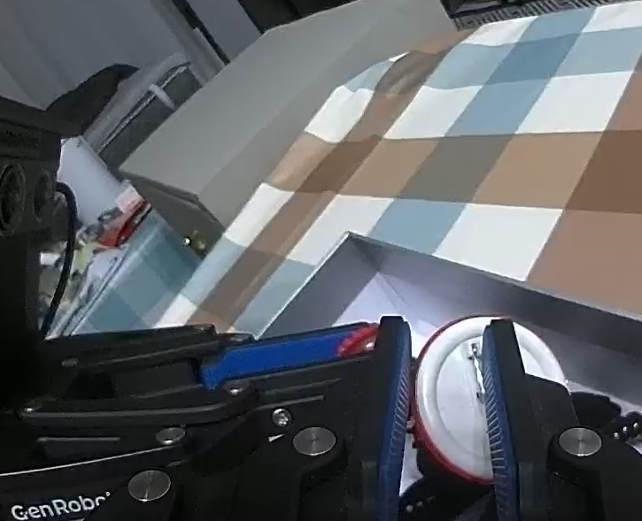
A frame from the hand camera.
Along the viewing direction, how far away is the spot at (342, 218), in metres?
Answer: ~0.379 metres
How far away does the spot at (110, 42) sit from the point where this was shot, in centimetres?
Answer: ~297.7 centimetres
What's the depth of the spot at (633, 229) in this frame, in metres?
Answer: ~0.215 metres
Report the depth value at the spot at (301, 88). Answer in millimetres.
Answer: ~502 millimetres
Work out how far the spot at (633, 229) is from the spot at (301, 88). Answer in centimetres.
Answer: ~36.2 centimetres
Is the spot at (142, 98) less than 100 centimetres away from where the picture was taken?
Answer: no
